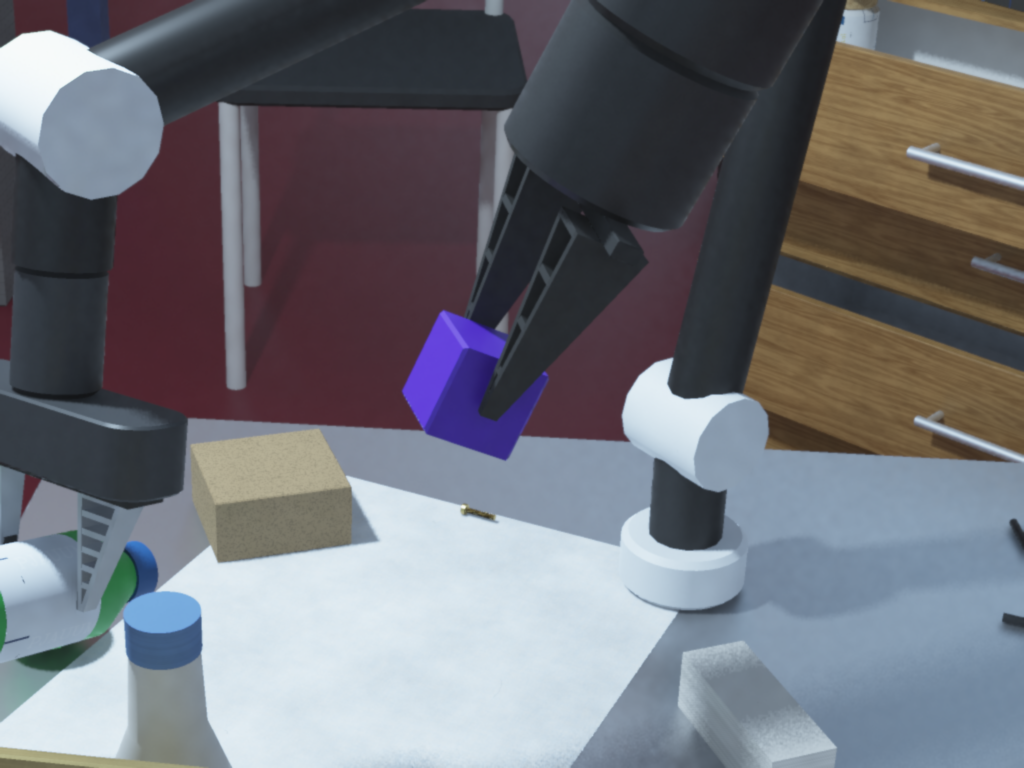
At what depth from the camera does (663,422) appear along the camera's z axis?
1.150 metres

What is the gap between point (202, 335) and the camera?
2.947 meters

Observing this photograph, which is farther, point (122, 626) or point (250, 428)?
point (250, 428)

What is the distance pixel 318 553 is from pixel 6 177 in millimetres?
1912

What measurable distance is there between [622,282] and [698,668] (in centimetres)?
50.4

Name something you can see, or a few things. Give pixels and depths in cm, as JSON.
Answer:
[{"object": "cube", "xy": [463, 386], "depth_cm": 63.6}, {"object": "box", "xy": [270, 495], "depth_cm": 120.8}]

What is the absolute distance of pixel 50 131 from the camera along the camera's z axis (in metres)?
0.840

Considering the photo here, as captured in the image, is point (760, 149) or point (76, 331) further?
point (760, 149)

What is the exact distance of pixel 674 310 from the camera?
122.24 inches

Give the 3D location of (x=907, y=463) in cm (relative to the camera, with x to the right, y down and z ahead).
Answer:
(28.4, 5.7, 137.4)

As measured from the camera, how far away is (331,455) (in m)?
1.258

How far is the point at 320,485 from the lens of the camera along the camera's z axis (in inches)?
48.10

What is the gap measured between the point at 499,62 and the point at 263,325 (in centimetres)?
58.5

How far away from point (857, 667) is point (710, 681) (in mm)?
127

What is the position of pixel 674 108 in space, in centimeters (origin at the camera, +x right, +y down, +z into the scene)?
(4.9, -8.4, 58.3)

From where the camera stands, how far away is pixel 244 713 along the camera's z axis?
3.521ft

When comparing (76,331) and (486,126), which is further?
(486,126)

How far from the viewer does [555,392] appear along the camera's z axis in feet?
9.244
